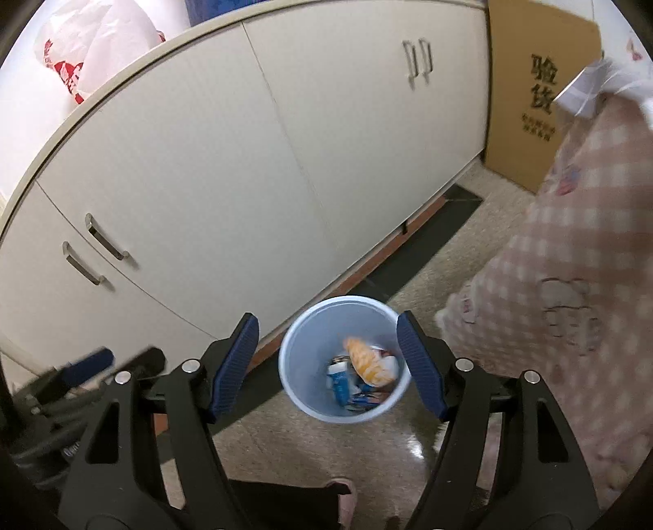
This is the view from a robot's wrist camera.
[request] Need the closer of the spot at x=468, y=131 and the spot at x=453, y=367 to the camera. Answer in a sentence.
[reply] The spot at x=453, y=367 is closer.
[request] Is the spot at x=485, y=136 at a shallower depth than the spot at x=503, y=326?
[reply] Nope
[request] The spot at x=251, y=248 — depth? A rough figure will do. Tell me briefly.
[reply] About 19 in from the camera.
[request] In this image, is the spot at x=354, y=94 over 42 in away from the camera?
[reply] Nope
